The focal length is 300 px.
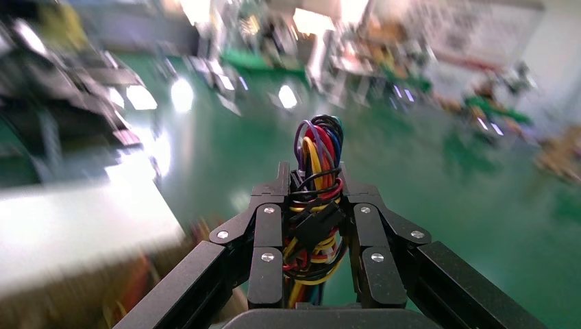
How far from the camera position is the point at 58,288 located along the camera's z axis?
0.422 metres

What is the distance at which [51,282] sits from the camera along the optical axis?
1.376 feet

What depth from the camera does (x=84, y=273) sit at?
0.447 metres

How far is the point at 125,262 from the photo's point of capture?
488mm

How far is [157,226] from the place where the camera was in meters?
0.903

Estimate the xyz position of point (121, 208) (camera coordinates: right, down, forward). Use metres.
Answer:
(-0.538, 0.126, 0.934)

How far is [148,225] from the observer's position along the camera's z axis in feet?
2.952

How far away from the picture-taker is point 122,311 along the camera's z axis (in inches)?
17.71

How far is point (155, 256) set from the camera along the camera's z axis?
51.2 centimetres

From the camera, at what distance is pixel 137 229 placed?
0.870 m

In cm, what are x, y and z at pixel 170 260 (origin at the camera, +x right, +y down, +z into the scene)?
(-21.8, 16.4, 53.0)
